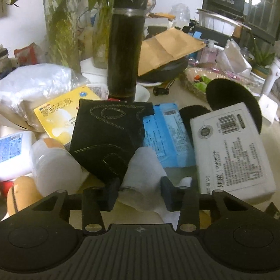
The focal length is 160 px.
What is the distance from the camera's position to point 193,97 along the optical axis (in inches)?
16.34

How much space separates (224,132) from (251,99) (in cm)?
9.7

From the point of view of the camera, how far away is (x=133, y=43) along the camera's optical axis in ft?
0.850

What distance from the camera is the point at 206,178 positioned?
169 millimetres

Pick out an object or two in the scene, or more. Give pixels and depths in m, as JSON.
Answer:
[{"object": "white pack", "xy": [232, 148], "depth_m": 0.167}, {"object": "black pouch", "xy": [105, 138], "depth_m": 0.204}, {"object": "white sock", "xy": [141, 163], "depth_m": 0.156}]

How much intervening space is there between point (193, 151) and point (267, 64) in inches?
69.60

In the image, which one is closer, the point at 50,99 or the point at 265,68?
the point at 50,99

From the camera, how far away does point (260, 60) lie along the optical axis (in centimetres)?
115.3

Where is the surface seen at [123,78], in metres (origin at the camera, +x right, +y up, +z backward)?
(-0.033, 0.123, -0.304)

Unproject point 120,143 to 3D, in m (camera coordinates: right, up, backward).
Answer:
(-0.025, -0.005, -0.212)

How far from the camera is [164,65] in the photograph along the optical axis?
370 millimetres

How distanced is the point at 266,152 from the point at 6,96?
1.802 ft

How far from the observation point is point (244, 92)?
0.217 metres

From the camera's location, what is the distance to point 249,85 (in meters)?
0.553

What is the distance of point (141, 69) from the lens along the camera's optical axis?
1.151 feet

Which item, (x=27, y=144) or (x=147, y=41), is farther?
(x=147, y=41)

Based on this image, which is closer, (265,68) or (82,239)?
(82,239)

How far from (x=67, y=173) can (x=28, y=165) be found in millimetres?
62
